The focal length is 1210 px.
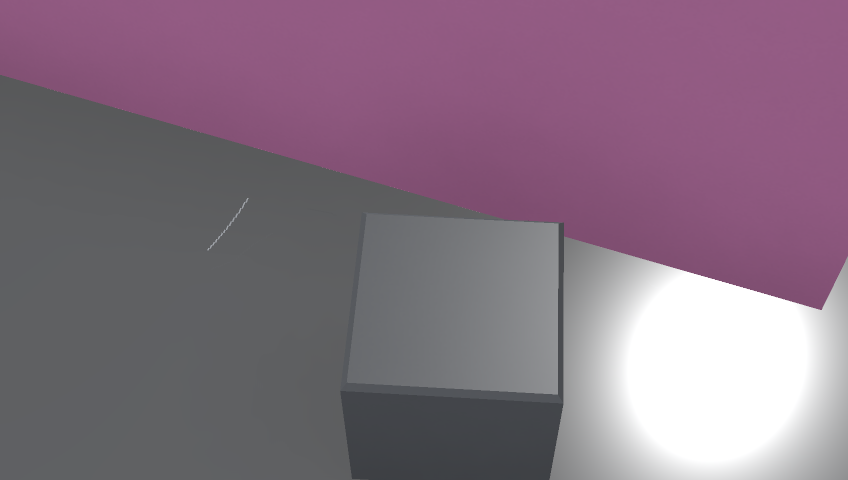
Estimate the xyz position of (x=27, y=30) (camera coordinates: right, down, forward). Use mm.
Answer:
(-92, -49, 282)

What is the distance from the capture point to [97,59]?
0.922ft

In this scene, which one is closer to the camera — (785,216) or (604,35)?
(604,35)

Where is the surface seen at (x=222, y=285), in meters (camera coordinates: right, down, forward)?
(-0.044, 0.010, 0.264)

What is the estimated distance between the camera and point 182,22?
0.259m

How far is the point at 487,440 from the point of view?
0.219 metres

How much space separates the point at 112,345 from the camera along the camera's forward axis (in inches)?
10.07

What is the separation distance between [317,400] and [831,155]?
4.37 inches

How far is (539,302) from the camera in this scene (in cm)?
21.6

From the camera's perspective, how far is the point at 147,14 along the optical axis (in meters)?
0.261

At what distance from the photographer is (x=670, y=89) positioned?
22.4 centimetres

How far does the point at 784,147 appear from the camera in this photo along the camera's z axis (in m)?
0.225

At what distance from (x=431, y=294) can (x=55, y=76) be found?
12.8cm

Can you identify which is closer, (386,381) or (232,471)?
(386,381)

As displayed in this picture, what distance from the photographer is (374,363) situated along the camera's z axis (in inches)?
8.23

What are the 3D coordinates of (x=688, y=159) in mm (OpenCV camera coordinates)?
(52, -16, 237)

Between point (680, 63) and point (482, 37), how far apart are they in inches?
1.49

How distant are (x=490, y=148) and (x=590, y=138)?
2.4cm

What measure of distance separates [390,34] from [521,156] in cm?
3.9

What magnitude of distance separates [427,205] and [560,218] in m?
0.031
